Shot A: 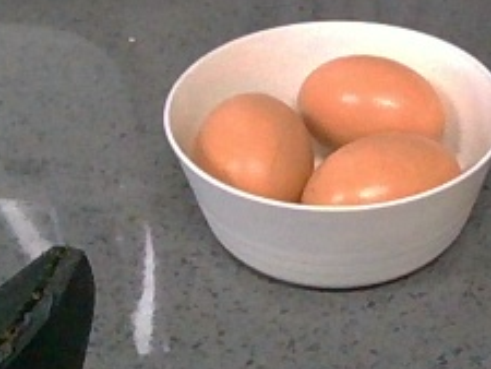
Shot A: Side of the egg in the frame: right.
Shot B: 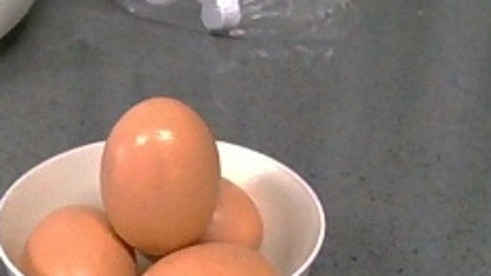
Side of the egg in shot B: left.
